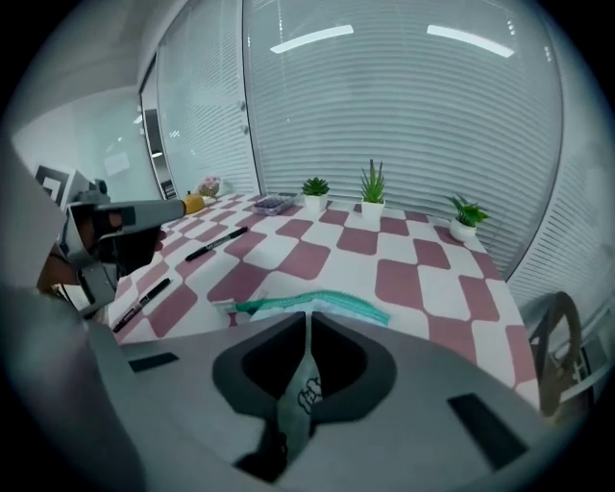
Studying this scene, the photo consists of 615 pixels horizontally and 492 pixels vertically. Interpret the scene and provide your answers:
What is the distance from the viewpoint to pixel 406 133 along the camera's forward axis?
27.7 centimetres

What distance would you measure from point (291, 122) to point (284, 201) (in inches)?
10.99

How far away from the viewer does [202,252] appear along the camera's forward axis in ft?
0.833

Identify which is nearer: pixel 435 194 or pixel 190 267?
pixel 190 267

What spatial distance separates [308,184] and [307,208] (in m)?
0.062

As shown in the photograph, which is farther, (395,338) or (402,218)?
(402,218)

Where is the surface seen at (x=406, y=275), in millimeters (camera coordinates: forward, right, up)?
(183, 141, -47)

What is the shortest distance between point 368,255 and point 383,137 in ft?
1.083

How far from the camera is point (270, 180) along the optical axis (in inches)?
22.23

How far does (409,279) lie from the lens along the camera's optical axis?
6.95 inches

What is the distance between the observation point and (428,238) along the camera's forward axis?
0.248 meters

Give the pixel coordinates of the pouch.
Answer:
(299, 394)

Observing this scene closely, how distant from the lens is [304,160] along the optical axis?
0.458 meters

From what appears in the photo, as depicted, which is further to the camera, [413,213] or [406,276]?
[413,213]

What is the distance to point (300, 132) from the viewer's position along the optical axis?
1.331 feet

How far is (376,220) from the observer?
0.316 m

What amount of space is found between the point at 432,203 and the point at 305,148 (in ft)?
1.407

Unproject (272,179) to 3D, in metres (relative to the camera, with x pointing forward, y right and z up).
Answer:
(0.558, -0.149, 0.261)
